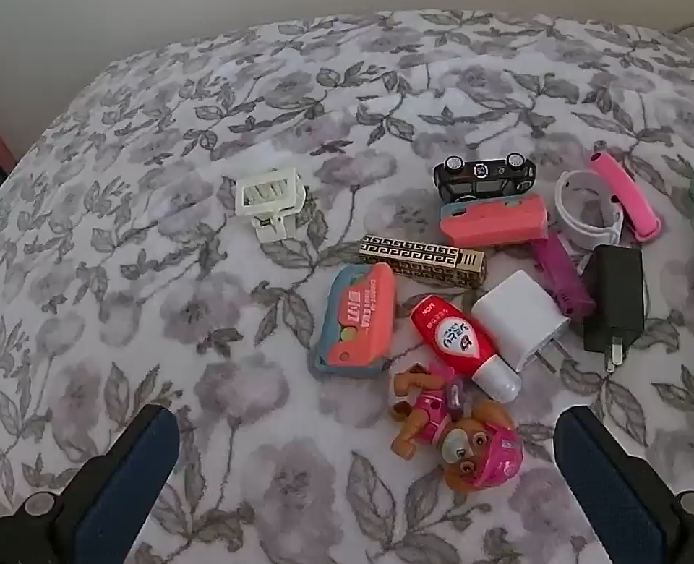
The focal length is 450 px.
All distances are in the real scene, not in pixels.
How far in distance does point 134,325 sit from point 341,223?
0.602 feet

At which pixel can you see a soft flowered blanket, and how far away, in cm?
(293, 508), 22.5 cm

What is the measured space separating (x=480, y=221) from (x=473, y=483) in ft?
0.518

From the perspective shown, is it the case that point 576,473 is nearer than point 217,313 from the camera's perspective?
Yes

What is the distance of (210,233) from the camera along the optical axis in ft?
1.187

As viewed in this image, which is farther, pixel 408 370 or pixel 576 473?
pixel 408 370

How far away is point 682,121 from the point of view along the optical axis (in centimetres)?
30.9

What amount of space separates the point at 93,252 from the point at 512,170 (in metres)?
0.386

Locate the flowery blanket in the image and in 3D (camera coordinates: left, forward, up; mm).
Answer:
(236,335), at (77, 299, -37)

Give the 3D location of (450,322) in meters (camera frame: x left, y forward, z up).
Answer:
(-0.059, 0.246, -0.023)

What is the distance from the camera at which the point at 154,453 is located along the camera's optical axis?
9.2 centimetres

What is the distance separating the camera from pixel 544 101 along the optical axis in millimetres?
351

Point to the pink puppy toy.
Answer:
(456, 432)

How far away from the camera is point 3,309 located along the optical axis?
0.394 metres

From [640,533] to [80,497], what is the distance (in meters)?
0.105

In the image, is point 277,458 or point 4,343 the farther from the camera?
point 4,343

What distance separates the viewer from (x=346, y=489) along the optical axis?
22.6 centimetres

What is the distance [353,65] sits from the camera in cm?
46.2

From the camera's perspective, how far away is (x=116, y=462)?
0.078 meters

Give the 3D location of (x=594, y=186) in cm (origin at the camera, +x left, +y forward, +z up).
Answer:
(-18.0, 28.4, 7.0)
